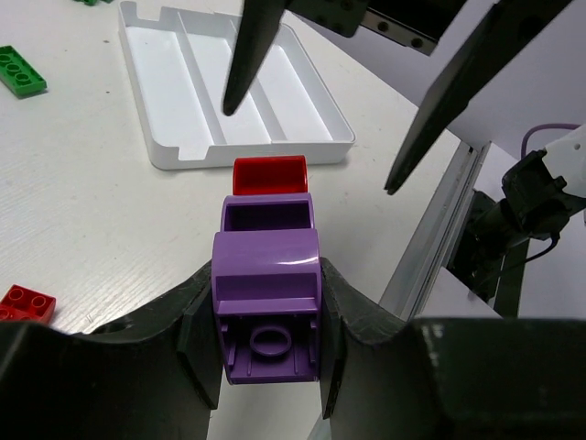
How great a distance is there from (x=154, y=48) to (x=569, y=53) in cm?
64.9

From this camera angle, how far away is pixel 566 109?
62.1cm

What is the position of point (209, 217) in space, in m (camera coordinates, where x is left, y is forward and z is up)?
(0.082, 0.384, 0.006)

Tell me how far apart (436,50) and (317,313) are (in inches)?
27.94

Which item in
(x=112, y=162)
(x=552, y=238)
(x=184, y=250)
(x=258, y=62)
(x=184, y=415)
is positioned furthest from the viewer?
(x=552, y=238)

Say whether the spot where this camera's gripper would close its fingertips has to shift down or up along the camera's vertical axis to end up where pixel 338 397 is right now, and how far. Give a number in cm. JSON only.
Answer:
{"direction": "down", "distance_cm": 2.4}

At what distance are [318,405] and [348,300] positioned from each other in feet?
0.874

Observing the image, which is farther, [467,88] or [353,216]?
[353,216]

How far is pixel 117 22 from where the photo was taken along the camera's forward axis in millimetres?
503

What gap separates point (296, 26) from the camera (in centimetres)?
69.2

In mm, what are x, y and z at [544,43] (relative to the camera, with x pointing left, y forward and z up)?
(-425, 585, 296)

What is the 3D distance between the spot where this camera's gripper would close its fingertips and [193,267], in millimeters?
216

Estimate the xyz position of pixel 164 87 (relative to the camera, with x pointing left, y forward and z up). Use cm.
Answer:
(15.8, 46.3, 17.6)

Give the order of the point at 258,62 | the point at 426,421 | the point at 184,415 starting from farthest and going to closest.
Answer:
the point at 258,62 > the point at 184,415 > the point at 426,421

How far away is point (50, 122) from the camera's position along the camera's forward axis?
375 mm

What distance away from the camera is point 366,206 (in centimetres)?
48.5

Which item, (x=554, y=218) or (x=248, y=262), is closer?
(x=248, y=262)

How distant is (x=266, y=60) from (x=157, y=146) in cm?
30.2

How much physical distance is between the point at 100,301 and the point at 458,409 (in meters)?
0.321

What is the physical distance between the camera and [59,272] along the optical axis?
0.985 ft

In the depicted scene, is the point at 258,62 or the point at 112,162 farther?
the point at 112,162

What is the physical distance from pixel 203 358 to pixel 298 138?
1.434ft

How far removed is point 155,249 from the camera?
1.122 ft

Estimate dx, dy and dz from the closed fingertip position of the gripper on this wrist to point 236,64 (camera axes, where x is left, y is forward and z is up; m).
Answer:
(0.016, 0.007, 0.086)

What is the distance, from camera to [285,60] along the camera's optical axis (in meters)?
0.600

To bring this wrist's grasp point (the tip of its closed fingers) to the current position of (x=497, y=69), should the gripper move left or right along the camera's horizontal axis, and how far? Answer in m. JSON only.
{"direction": "right", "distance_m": 0.089}

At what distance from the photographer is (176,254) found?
0.348 meters
